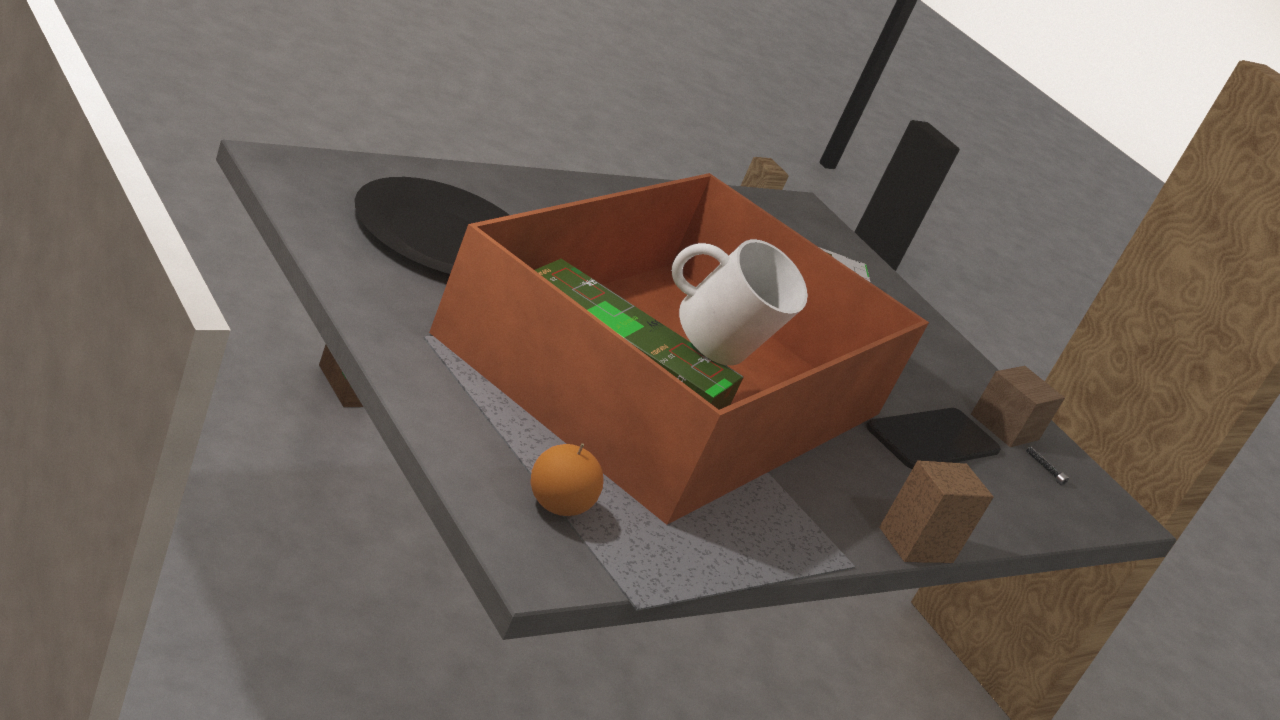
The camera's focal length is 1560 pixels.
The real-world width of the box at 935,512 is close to 0.08m.
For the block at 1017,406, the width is 0.08m.
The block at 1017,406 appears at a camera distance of 1.70m.
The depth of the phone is 1.64m.
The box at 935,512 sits 1.40m from the camera.
